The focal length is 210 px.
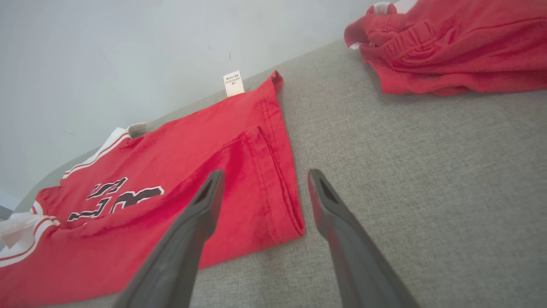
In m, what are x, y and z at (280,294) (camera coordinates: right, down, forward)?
(0.005, 0.077, 0.113)

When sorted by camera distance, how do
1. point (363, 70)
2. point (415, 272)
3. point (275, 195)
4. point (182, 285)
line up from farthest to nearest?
point (363, 70) > point (275, 195) > point (415, 272) > point (182, 285)

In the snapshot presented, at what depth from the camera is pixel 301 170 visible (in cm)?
15.4

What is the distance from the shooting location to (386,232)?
0.114 m

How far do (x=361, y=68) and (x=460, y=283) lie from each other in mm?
183

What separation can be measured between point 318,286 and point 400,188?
0.074 m

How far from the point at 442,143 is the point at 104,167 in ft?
1.097

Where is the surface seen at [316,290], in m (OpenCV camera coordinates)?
(0.023, 0.073, 0.110)

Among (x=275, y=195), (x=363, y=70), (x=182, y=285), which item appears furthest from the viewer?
(x=363, y=70)

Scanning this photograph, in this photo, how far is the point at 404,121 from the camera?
0.497ft

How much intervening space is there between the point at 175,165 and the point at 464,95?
24.1cm

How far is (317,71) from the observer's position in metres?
0.226

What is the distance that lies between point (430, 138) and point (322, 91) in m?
0.099

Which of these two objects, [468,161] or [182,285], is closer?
[182,285]

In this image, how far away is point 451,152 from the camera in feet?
0.417

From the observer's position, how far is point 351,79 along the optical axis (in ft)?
0.655

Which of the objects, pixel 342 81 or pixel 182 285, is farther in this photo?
pixel 342 81

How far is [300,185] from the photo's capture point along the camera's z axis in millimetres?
147

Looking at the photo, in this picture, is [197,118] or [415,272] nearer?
[415,272]

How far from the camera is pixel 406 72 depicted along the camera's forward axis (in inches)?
6.16

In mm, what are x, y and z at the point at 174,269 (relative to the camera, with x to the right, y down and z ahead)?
(-29, 35, 61)

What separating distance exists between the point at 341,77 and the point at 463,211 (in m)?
0.149

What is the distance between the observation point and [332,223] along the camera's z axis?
73 millimetres
